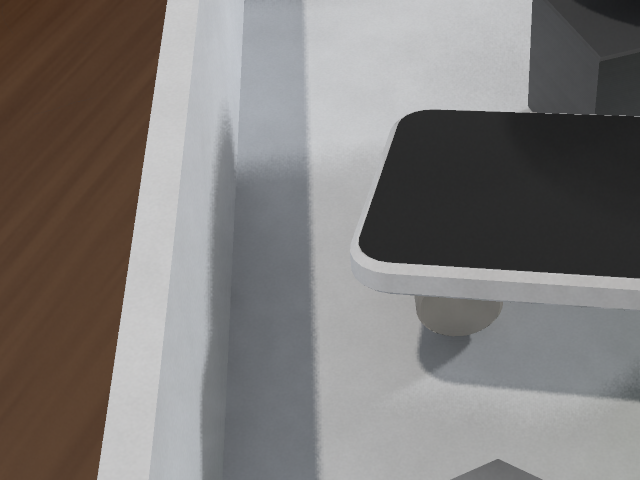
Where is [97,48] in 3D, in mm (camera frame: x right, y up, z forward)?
(-83, 71, 434)

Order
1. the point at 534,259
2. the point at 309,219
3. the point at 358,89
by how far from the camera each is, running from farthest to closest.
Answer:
1. the point at 358,89
2. the point at 309,219
3. the point at 534,259

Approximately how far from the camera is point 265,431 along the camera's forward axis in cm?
28.4

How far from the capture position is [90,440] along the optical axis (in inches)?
11.43

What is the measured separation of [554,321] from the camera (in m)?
0.304

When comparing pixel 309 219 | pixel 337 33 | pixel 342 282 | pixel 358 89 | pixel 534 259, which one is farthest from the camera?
pixel 337 33

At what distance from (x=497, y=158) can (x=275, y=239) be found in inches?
3.22

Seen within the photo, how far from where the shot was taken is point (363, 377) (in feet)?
0.967

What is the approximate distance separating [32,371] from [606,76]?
6.90 inches

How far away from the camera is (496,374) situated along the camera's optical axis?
29.2 cm

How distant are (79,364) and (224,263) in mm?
47

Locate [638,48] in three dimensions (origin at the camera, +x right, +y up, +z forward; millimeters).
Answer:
(87, 53, 320)

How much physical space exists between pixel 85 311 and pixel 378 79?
0.134 metres

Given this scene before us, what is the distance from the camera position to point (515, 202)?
10.44 inches

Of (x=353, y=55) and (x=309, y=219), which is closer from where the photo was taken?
(x=309, y=219)

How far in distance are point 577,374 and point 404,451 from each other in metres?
0.049

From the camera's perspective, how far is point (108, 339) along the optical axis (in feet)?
1.040

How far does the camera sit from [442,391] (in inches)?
11.39

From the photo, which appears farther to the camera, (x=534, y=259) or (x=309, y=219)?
(x=309, y=219)

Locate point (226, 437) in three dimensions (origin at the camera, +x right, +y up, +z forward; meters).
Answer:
(-0.023, -0.048, 0.284)

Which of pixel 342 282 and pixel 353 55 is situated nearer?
pixel 342 282

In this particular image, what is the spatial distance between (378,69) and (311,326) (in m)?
0.125

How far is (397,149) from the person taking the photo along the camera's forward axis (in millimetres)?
289
